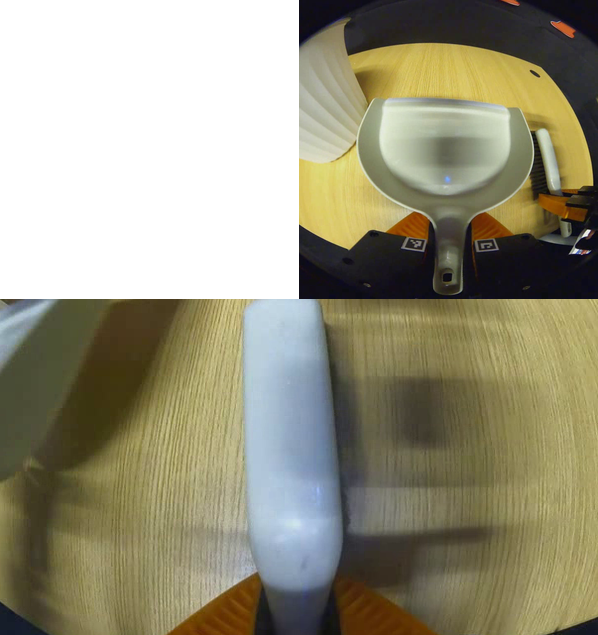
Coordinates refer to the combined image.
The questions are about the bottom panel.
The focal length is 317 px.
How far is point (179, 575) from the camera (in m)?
0.14
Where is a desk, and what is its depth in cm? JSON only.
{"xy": [493, 372], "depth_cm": 13.8}
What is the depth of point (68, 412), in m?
0.18
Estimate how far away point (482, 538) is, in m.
0.13
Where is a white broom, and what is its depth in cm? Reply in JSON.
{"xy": [290, 451], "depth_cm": 10.7}
